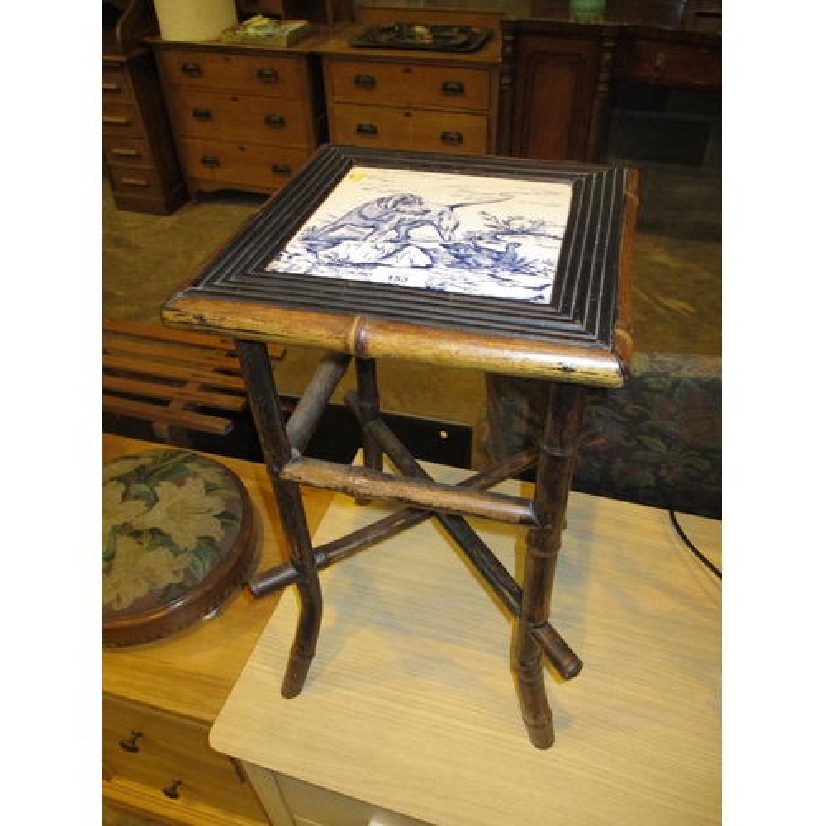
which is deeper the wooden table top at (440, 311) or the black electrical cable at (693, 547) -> black electrical cable
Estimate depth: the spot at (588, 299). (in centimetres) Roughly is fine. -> 61
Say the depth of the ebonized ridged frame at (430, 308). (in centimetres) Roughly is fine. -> 61
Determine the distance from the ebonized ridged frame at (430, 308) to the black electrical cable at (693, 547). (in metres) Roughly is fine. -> 0.48
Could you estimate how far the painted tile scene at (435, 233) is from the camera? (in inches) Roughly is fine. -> 27
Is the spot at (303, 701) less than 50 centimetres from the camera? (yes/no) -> no
